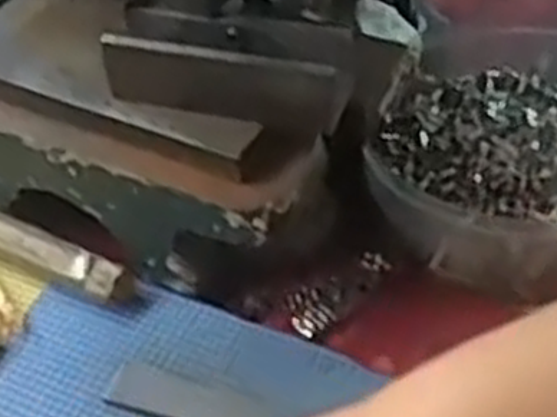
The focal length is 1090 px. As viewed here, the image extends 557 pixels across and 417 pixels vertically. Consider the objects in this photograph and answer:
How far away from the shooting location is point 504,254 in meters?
0.440

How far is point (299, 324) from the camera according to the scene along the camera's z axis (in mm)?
442

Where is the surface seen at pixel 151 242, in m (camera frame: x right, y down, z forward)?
(-0.052, 0.014, 0.440)

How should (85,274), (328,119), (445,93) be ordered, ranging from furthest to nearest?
(445,93), (85,274), (328,119)

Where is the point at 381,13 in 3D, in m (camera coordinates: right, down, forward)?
(0.049, -0.093, 0.519)

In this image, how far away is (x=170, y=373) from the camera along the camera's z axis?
42.2 centimetres

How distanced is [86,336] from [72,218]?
0.051 meters

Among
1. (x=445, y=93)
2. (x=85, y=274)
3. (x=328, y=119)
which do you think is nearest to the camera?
(x=328, y=119)

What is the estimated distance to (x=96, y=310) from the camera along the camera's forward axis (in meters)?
0.444

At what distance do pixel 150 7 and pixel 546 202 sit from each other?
0.179m

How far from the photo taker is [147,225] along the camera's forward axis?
17.00 inches

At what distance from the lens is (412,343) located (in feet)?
1.431

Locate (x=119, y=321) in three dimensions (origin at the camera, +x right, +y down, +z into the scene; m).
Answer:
(-0.065, 0.046, 0.441)

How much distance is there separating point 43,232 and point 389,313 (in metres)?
0.150

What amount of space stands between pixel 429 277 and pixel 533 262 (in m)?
0.043

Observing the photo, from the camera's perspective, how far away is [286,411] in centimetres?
40.6

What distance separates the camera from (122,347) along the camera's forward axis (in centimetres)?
43.2

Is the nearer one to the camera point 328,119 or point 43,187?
point 328,119

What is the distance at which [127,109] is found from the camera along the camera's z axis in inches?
16.46

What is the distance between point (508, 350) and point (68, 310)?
21.8 centimetres

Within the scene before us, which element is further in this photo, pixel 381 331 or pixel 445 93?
pixel 445 93

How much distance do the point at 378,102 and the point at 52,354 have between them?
0.169 meters
